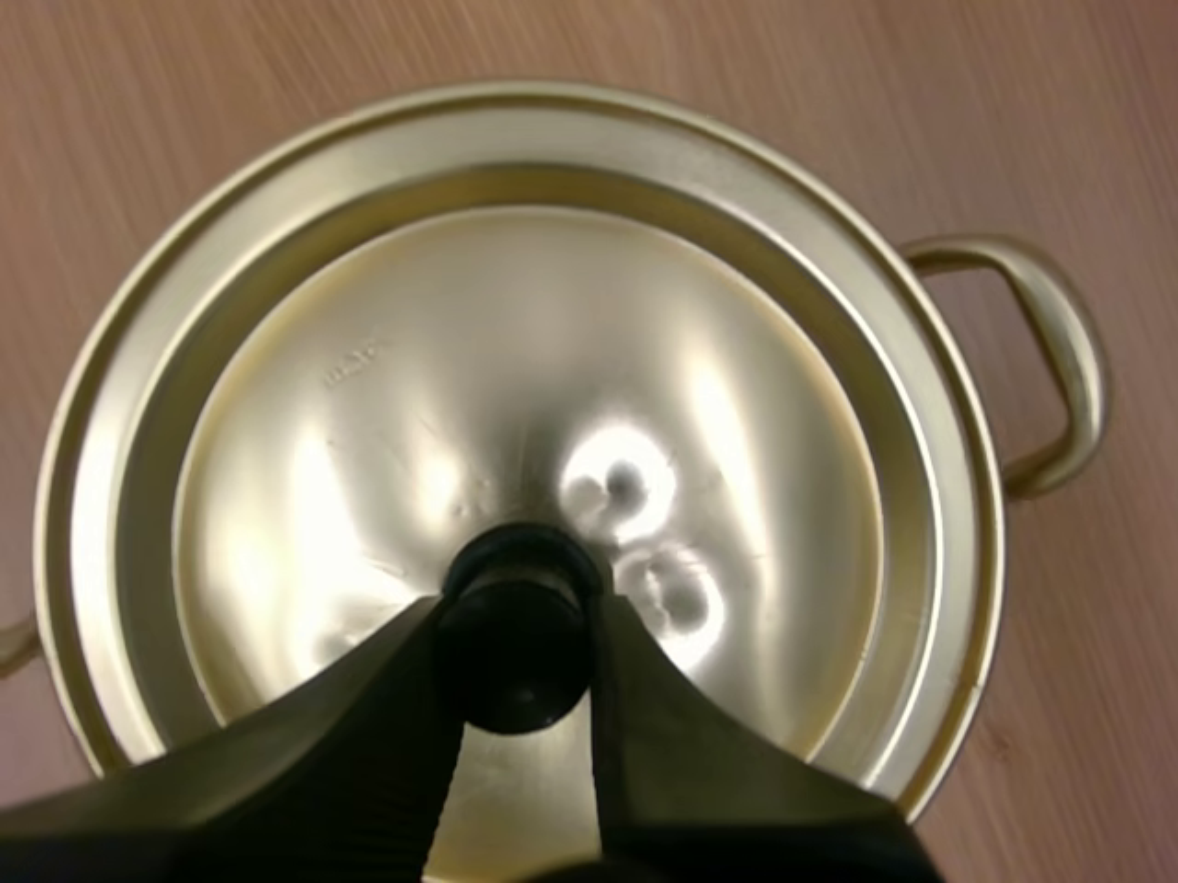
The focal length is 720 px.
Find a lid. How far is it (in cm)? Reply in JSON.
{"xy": [481, 308], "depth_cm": 13.6}
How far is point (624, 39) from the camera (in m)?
0.205
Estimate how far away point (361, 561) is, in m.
0.138
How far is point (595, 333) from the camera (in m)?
0.137
